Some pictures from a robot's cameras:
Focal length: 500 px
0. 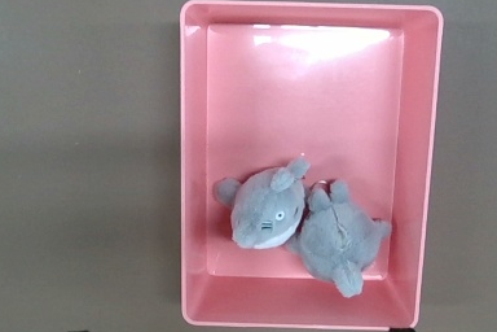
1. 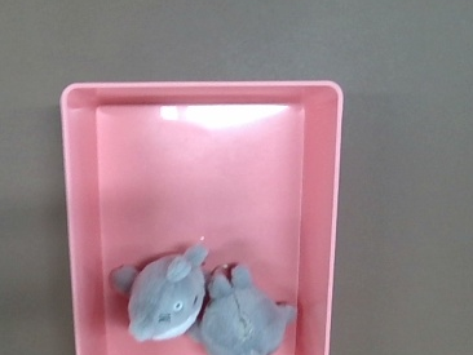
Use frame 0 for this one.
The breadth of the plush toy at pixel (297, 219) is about 81 mm.
